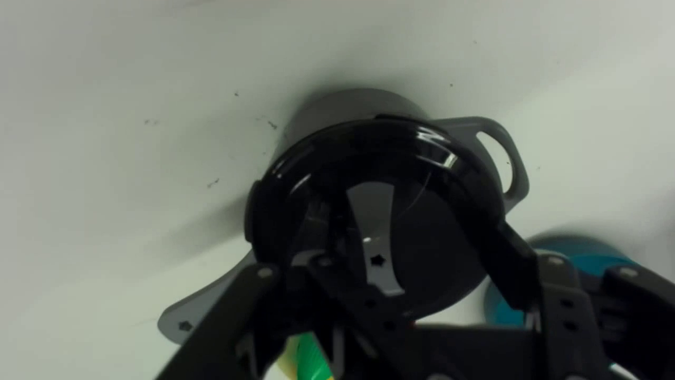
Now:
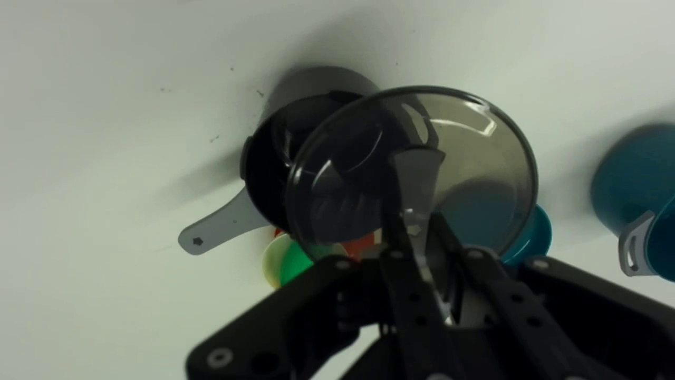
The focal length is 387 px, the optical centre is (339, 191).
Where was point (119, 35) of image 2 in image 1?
[94, 53]
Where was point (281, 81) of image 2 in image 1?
[300, 108]
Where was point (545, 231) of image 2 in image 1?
hidden
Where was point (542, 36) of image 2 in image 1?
[643, 46]
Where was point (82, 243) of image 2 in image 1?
[46, 314]
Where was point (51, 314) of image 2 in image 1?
out of view
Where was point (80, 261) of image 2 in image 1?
[44, 337]
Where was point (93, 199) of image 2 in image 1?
[59, 260]
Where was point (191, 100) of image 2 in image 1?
[184, 134]
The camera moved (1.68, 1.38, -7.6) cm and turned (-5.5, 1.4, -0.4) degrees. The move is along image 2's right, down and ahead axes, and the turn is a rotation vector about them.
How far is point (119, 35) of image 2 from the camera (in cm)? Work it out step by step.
In image 1: (94, 53)
Lens distortion: small
With the camera's turn undone = (94, 53) rotated by (5.5, -1.4, 0.4) degrees = (71, 5)
Disparity in x = 71 − 119 = -48 px
Pixels from centre = 71 − 339 = -268 px
Depth = (focal length × move right − pixels from centre × move ahead) / disparity = (387 × 1.68 − (-268) × (-7.6)) / (-48) = (650.16 − 2036.8) / (-48) = -1386.64 / (-48) = 28.9 cm
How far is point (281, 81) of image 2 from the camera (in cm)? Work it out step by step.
In image 1: (300, 108)
Lens distortion: small
With the camera's turn undone = (300, 108) rotated by (5.5, -1.4, 0.4) degrees = (290, 68)
Disparity in y = 68 − 81 = -13 px
Pixels from centre = 68 − 191 = -123 px
Depth = (focal length × move down − pixels from centre × move ahead) / disparity = (387 × 1.38 − (-123) × (-7.6)) / (-13) = (534.06 − 934.8) / (-13) = -400.74 / (-13) = 30.8 cm
